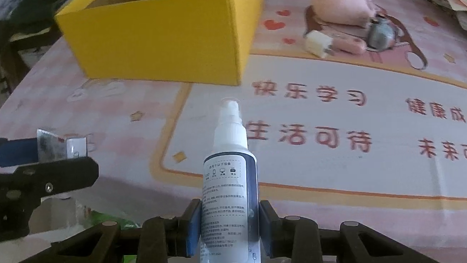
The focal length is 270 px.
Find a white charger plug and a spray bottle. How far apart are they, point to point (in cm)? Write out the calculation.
White charger plug: pixel (316, 44), depth ~ 32.3 cm
Spray bottle: pixel (230, 191), depth ~ 13.0 cm
Gap in the image plane ~ 19.2 cm
Depth gap = 32.3 - 13.0 = 19.3 cm
Distance = sqrt(gap in the image plane**2 + depth gap**2) = sqrt(19.2**2 + 19.3**2) = 27.2 cm
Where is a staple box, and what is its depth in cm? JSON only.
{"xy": [59, 147], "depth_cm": 14.6}
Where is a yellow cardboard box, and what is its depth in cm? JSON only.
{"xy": [166, 37], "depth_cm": 27.3}
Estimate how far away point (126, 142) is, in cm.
28.4
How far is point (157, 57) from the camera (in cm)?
30.1
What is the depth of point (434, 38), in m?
0.362
